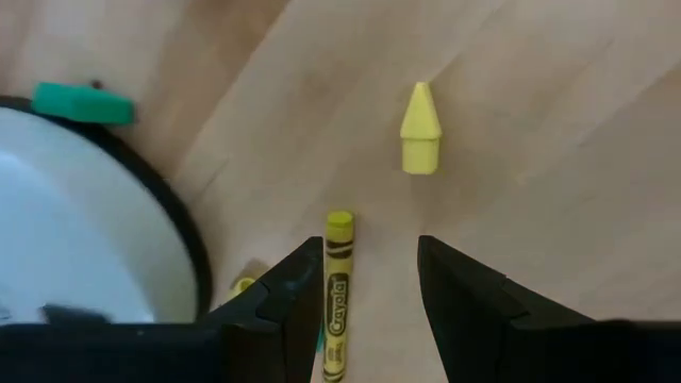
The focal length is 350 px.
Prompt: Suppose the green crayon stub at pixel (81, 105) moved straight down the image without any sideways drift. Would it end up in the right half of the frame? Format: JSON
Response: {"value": "no"}

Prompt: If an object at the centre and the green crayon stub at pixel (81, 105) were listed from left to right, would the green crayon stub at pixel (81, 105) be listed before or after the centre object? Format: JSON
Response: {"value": "before"}

